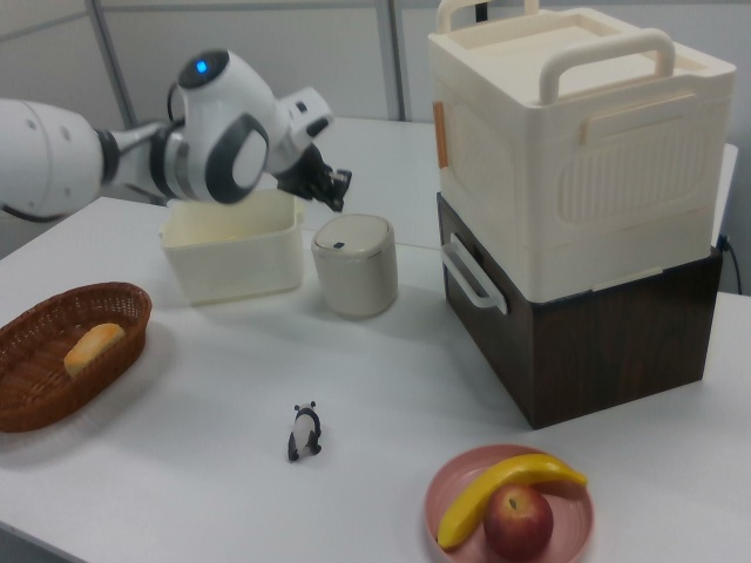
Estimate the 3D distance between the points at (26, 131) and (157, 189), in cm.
27.0
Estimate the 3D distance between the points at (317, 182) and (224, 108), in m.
0.234
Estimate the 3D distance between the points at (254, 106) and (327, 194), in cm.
23.8
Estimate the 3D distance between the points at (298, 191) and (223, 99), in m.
0.280
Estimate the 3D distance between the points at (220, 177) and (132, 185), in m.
0.130
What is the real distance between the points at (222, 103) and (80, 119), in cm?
19.3
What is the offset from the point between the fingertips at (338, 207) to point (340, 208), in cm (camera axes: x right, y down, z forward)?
0.4, 0.3, -1.3
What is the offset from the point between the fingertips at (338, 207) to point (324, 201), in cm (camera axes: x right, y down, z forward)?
-2.0, -0.6, -3.0
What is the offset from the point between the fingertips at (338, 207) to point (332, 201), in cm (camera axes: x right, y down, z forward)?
-0.7, -0.4, -4.5
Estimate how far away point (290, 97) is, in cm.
95.9
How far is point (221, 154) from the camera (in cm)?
82.4
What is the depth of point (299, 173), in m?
0.984
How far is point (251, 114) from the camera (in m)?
0.860
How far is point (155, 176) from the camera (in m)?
0.865
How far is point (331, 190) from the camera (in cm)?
108.6
